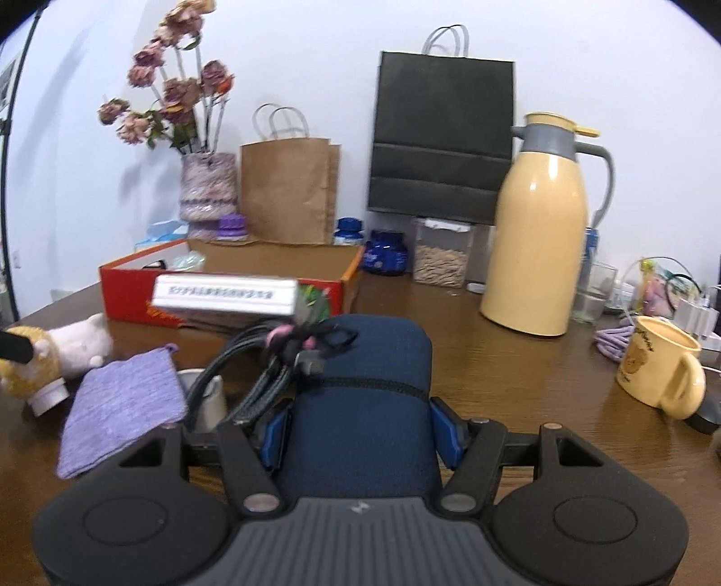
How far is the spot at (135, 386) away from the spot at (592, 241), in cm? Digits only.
75.1

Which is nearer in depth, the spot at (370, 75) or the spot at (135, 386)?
spot at (135, 386)

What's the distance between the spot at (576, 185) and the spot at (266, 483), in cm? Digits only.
46.4

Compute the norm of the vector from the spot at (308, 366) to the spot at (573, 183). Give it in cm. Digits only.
41.6

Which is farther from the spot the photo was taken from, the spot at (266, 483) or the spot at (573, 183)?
spot at (573, 183)

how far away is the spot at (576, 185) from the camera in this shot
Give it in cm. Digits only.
34.4

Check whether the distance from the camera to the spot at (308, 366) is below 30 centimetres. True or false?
true

